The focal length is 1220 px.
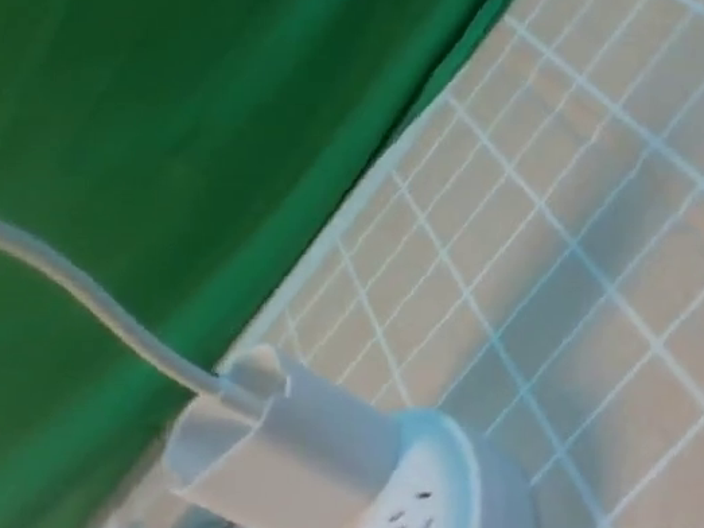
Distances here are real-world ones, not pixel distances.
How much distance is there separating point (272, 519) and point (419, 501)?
6.1 cm

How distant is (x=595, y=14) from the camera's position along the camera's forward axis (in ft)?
1.81

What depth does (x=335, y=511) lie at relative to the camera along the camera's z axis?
17.15 inches

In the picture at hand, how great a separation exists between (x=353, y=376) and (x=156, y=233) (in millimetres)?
168

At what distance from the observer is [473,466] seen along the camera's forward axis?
1.324ft

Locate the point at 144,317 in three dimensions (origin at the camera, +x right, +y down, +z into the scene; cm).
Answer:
(-11.8, 3.0, 68.7)

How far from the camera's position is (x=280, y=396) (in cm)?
41.5

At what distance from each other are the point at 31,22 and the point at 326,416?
302 mm

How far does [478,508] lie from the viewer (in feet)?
1.28

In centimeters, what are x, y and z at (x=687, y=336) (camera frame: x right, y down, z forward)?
(10.7, 2.3, 39.6)

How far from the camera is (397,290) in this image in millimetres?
568

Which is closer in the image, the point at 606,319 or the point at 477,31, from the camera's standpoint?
the point at 606,319

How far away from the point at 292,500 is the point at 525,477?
82 mm

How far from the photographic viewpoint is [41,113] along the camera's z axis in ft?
2.08

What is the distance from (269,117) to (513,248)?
0.20m

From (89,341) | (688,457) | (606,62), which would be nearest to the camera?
(688,457)

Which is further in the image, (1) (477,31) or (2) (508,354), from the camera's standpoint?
(1) (477,31)

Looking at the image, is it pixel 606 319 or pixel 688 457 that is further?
pixel 606 319

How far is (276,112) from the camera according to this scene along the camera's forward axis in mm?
650

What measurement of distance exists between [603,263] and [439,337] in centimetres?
9.1

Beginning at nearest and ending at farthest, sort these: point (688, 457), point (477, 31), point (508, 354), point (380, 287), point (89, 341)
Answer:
point (688, 457) → point (508, 354) → point (380, 287) → point (477, 31) → point (89, 341)

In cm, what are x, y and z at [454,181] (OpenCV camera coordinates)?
(4.8, -3.9, 57.7)

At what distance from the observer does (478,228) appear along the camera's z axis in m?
0.54
